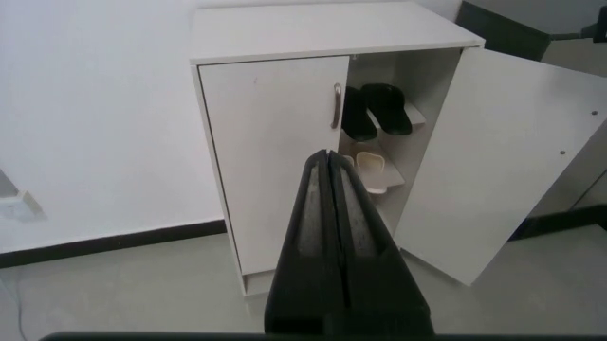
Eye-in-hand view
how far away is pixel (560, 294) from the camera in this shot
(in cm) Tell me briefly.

From the lens, pixel (560, 294) is about 107.5 centimetres away.

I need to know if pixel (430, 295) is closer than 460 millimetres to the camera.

No

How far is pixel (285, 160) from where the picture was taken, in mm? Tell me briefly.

In camera coordinates, pixel (285, 160) has a depth of 613 millimetres.

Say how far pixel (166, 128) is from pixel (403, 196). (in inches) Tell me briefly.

From pixel (166, 128) to pixel (403, 196) it is 26.8 inches.

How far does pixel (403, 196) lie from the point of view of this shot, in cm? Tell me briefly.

The camera is separated from pixel (403, 196) by 88.8 centimetres.

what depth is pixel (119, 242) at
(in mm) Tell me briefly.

In camera coordinates, pixel (119, 242) has a depth of 1041 millimetres.

